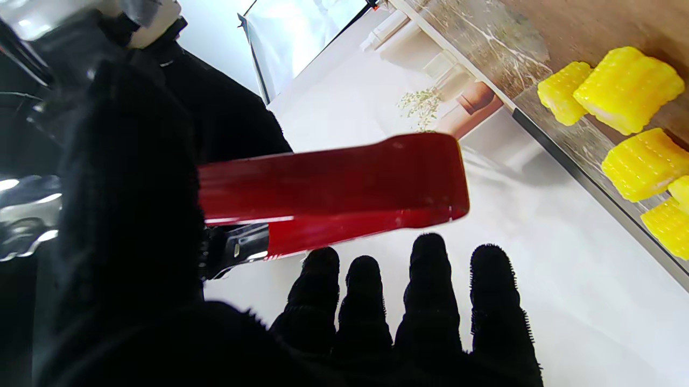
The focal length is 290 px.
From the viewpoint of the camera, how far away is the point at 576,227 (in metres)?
0.52

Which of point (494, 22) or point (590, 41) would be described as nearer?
point (590, 41)

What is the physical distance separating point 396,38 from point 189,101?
886 millimetres

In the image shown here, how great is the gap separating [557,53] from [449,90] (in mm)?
505

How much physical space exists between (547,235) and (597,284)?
106 millimetres

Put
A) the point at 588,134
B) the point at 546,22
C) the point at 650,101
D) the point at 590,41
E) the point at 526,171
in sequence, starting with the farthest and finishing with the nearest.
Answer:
1. the point at 526,171
2. the point at 588,134
3. the point at 546,22
4. the point at 590,41
5. the point at 650,101

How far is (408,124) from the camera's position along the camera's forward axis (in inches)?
30.67

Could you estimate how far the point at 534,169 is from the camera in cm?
59.0

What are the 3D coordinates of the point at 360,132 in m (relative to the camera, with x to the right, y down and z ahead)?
(0.037, -0.194, 0.871)

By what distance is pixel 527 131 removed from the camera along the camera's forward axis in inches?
23.23

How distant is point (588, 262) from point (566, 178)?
0.16 metres

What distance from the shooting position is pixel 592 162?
0.40 m

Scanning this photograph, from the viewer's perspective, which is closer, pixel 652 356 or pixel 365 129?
pixel 652 356

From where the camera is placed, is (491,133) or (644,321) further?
(491,133)

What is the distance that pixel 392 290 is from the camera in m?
0.67

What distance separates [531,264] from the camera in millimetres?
541

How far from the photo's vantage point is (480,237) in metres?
0.60

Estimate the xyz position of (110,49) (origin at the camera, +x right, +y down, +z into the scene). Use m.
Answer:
(-0.101, -0.063, 0.123)

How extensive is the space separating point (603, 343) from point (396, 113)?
0.65m

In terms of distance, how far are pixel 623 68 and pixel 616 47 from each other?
37 millimetres

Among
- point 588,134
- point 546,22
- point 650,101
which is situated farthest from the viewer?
point 588,134

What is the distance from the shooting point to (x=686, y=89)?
16.3cm

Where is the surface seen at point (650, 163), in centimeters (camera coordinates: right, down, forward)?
(19.9, -2.3, 19.0)
